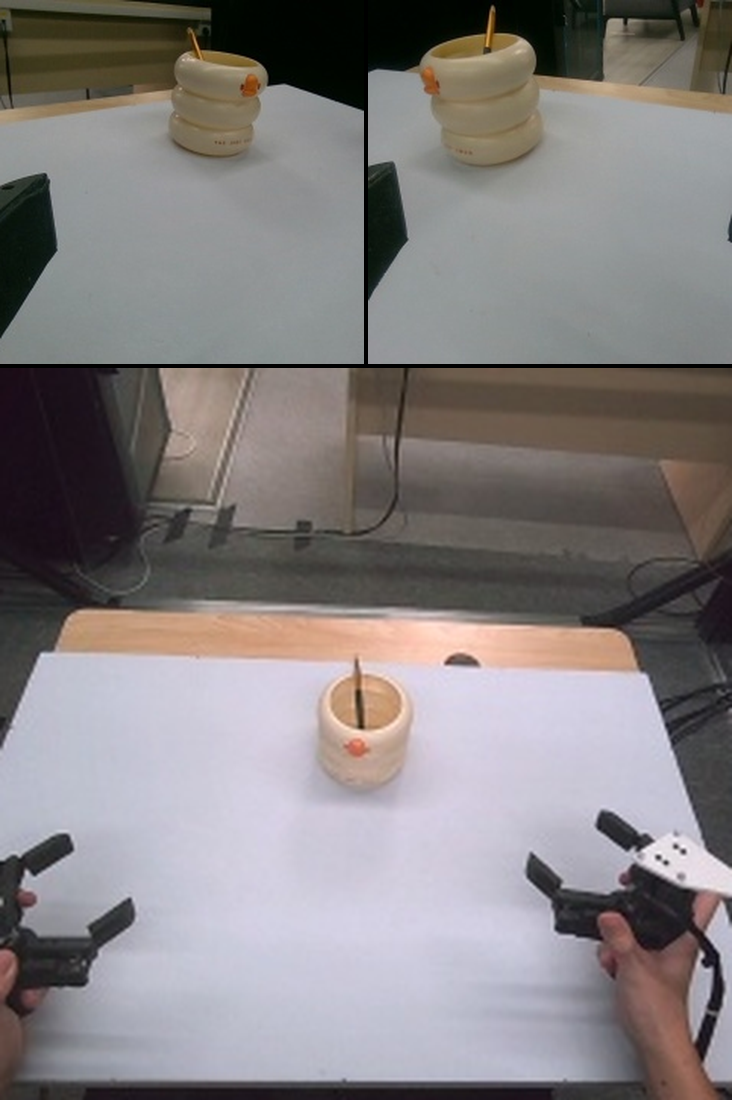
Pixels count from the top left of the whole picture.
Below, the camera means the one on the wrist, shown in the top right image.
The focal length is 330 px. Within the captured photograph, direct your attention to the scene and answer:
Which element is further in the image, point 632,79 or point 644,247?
point 632,79

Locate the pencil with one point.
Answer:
(490, 28)

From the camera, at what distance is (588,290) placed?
19.1 cm

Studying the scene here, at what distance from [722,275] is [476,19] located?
165.2 cm

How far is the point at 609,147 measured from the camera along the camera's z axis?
1.042 feet

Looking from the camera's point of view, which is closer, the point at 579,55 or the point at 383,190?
the point at 383,190

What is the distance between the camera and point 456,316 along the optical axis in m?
0.186

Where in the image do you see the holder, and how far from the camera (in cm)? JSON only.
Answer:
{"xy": [482, 108], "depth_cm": 27.3}

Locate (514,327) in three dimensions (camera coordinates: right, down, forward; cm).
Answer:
(-1.9, 7.8, 17.7)

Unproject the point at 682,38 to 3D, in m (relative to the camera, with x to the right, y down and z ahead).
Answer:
(1.206, -1.304, 3.005)

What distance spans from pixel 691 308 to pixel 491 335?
0.107 metres

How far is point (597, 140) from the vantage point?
1.086 ft

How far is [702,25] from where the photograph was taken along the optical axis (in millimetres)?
1347

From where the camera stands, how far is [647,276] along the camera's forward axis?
0.194m

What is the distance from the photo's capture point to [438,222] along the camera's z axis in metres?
0.254

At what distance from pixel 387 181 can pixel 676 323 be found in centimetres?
15.6

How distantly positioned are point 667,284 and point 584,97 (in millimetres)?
287

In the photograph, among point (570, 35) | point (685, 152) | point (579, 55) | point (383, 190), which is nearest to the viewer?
point (383, 190)

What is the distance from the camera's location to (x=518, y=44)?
276mm
